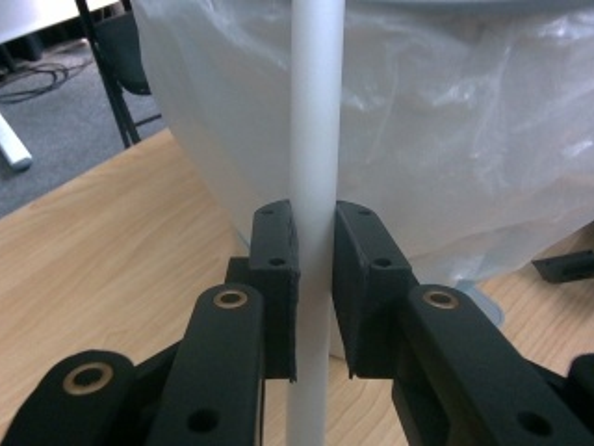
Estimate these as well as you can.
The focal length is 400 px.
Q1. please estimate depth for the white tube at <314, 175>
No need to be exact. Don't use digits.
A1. Ten centimetres.

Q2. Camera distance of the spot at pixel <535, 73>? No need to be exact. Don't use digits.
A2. Ten centimetres.

